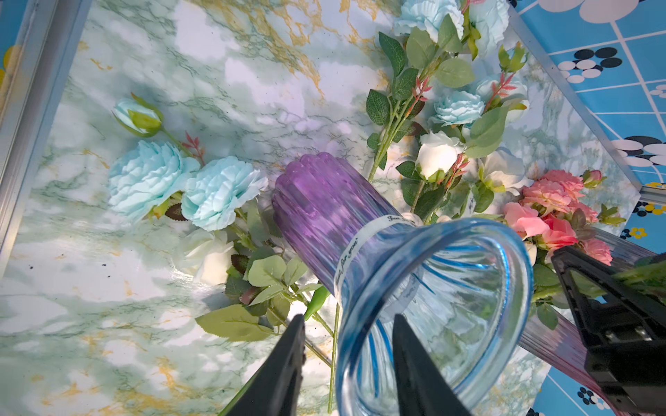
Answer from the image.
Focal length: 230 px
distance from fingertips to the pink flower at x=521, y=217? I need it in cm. Looks like 43.8 cm.
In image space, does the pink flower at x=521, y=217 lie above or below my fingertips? In the photo, the pink flower at x=521, y=217 is above the fingertips.
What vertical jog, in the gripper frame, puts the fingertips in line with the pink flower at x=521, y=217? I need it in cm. You'd move 12.7 cm down.
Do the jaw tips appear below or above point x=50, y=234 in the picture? In the picture, the jaw tips are below point x=50, y=234.
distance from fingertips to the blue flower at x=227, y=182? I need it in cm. Looks like 16.1 cm.
